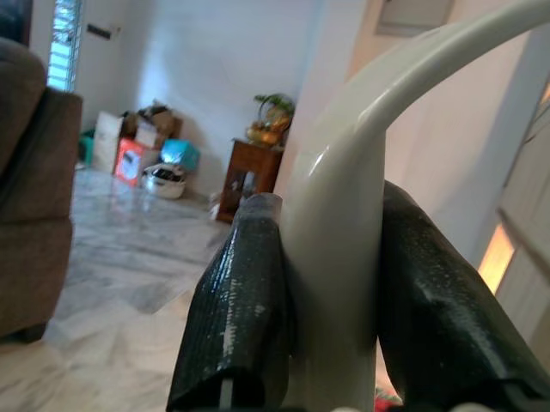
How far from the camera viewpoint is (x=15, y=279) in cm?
90.8

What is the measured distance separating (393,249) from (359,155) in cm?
1.9

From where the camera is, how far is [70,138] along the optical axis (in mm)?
948

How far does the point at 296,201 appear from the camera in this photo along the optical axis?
64 millimetres

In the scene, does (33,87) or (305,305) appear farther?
(33,87)

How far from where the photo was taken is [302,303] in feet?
0.22

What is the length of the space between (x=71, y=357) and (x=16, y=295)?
0.28m

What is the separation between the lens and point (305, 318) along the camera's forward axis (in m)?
0.07

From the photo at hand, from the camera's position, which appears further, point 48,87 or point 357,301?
point 48,87

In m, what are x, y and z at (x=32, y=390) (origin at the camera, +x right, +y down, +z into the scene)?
(-0.661, 0.512, 0.948)

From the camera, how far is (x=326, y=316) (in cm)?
6.8

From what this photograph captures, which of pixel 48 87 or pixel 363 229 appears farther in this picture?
pixel 48 87

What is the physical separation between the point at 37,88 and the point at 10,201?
0.29m

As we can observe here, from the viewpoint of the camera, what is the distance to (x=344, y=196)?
6.0 centimetres

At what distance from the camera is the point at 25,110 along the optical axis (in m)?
0.87

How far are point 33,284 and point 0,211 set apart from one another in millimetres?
229

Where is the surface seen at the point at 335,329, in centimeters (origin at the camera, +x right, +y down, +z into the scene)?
(1.2, 2.5, 6.9)

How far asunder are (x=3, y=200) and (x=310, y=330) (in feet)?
3.44

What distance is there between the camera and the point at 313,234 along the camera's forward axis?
63 mm

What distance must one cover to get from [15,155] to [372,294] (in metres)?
1.07

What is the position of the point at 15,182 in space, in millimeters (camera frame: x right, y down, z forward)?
(-657, -50, 879)
